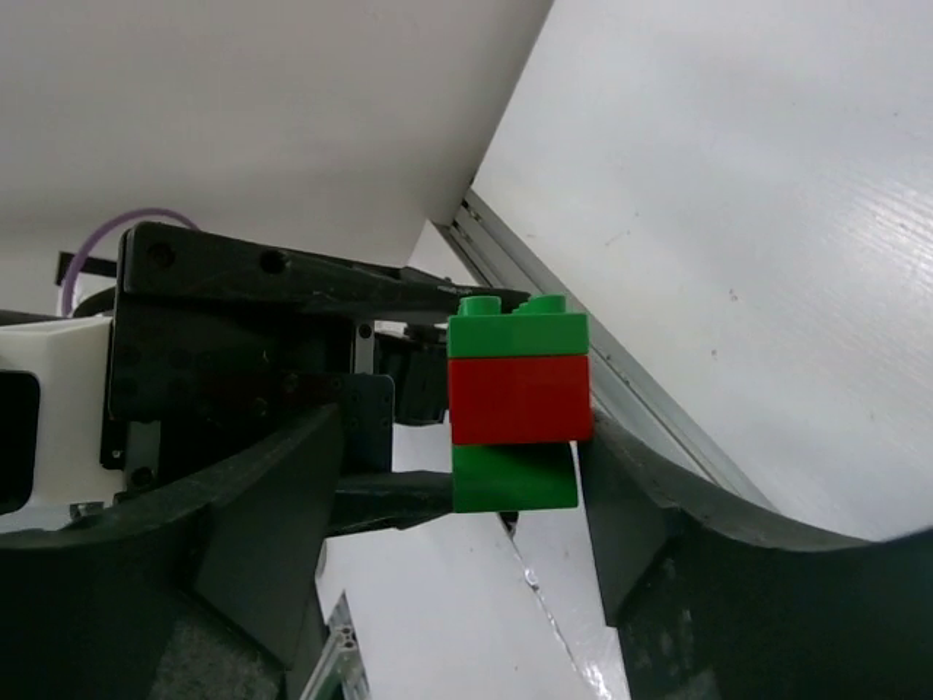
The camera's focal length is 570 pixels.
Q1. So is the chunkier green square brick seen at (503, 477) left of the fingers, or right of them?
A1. right

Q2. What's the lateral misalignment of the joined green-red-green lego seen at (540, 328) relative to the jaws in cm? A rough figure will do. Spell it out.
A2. right by two centimetres

